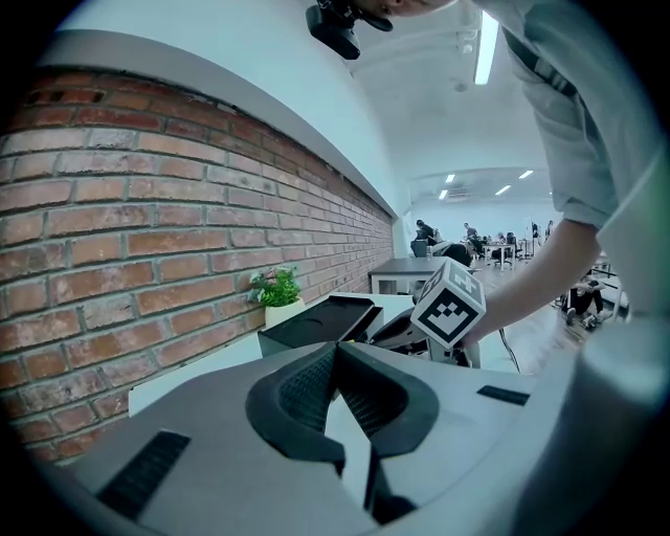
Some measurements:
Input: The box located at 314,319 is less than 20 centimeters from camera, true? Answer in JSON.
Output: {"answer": false}
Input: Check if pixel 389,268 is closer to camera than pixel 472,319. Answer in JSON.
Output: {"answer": false}
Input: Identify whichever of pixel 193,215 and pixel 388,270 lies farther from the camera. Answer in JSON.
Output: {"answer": "pixel 388,270"}
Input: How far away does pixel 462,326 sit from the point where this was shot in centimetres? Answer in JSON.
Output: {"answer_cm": 14.7}
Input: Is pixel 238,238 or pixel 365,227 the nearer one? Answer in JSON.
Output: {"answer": "pixel 238,238"}
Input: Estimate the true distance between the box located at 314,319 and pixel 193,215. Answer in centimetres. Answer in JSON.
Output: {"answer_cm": 37.2}
